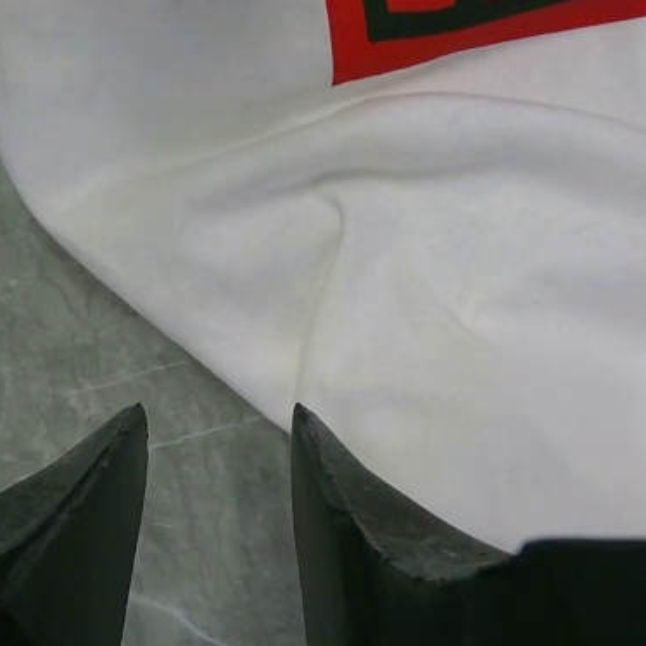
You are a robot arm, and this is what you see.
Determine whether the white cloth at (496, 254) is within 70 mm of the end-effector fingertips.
No
